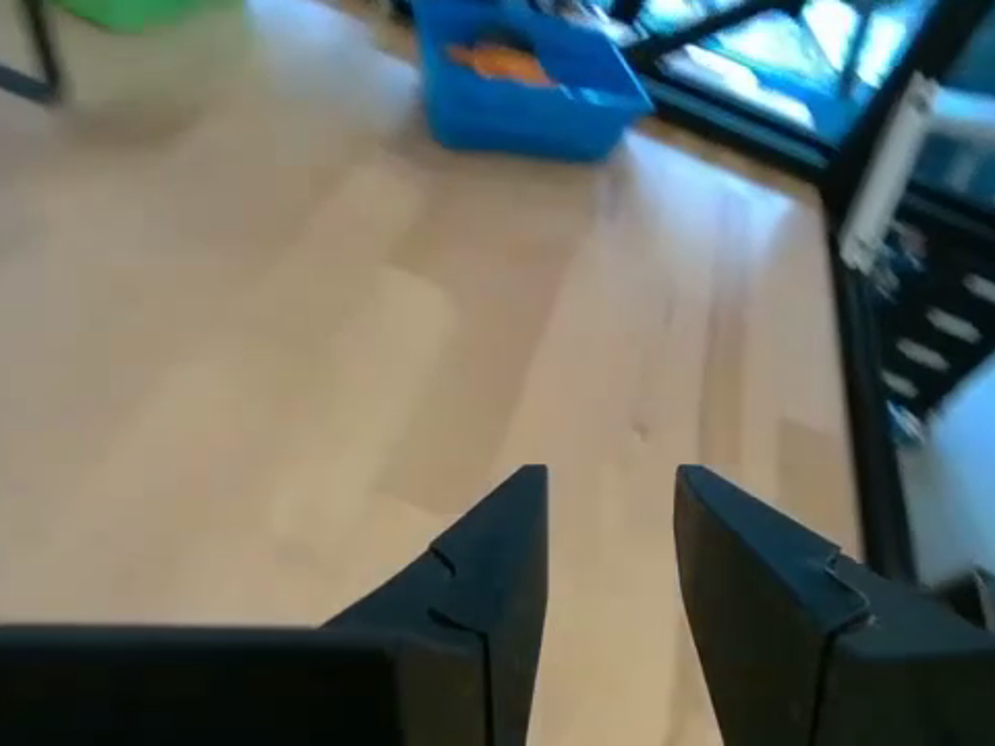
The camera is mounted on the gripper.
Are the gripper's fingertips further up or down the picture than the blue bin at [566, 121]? down
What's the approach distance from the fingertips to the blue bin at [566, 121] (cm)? 39.0 cm
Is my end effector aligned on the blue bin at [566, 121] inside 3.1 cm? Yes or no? no
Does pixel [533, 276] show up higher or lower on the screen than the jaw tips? higher
